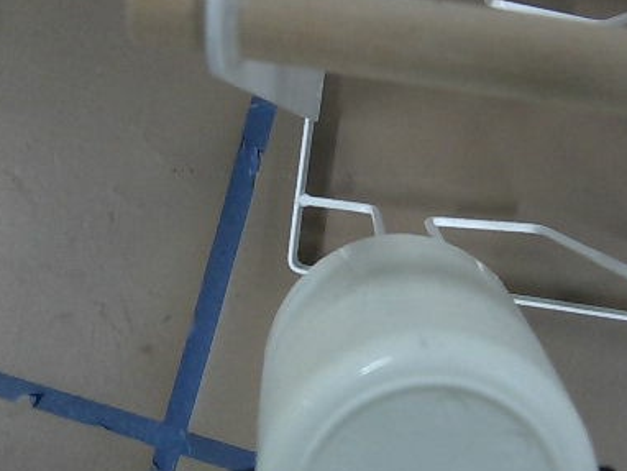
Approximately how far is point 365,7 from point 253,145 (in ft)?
0.601

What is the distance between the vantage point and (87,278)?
305 mm

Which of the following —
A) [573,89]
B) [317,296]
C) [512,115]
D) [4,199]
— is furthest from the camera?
[4,199]

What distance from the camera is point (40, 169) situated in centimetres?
30.4

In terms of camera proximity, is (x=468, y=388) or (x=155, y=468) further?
(x=155, y=468)

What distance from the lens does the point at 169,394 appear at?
0.306m

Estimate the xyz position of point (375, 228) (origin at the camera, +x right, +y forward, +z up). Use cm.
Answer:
(2.3, 28.8, 0.2)

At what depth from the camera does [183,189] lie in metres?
0.298

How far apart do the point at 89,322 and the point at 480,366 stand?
218 mm

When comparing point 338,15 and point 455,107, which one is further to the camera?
point 455,107

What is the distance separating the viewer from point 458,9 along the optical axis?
0.113m

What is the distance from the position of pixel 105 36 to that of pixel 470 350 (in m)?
0.223

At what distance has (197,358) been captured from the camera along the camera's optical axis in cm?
30.4

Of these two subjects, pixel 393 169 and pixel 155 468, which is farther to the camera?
pixel 155 468

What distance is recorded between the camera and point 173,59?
0.965 ft

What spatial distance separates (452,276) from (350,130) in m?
0.138

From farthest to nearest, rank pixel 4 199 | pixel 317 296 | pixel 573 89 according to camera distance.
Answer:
pixel 4 199
pixel 317 296
pixel 573 89

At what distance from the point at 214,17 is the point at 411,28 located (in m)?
0.029

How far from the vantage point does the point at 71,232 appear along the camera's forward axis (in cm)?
30.5

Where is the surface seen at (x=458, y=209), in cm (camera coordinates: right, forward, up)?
(5.5, 28.6, 1.0)

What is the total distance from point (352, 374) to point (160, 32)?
0.203ft

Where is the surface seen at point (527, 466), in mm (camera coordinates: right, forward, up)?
(35, 124, -38)

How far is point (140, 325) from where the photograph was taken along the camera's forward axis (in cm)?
30.5
